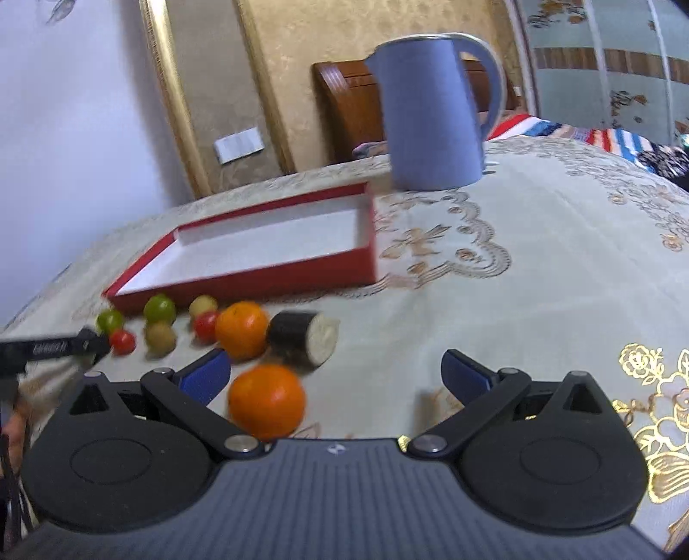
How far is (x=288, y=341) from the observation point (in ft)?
0.630

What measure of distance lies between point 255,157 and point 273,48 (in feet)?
1.579

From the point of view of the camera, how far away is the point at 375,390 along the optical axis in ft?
0.563

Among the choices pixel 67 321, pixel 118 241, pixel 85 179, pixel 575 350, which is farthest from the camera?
pixel 85 179

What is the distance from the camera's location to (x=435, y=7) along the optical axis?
144.5 centimetres

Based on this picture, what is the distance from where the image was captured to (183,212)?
2.372ft

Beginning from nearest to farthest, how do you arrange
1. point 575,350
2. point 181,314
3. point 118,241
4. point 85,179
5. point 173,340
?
point 575,350 → point 173,340 → point 181,314 → point 118,241 → point 85,179

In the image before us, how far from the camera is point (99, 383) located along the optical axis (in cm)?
7.0

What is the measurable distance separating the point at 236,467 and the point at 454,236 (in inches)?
11.58

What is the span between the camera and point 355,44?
124.6cm

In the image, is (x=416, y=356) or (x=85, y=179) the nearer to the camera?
(x=416, y=356)

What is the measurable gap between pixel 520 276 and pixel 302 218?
295 millimetres

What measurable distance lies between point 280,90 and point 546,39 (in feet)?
9.955

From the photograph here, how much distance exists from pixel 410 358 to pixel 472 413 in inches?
4.76

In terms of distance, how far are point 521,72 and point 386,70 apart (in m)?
2.790

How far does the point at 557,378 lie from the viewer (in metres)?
0.138

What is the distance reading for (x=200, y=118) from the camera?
3.110 ft

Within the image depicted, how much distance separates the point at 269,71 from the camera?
103.4 cm

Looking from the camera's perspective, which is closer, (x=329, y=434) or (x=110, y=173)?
(x=329, y=434)

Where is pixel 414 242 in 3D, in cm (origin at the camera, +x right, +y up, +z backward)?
(7.8, 3.0, -30.9)

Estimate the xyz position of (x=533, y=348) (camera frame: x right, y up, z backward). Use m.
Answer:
(0.118, -0.045, -0.161)

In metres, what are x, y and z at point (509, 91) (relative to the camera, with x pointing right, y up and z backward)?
(1.329, 1.380, -1.898)
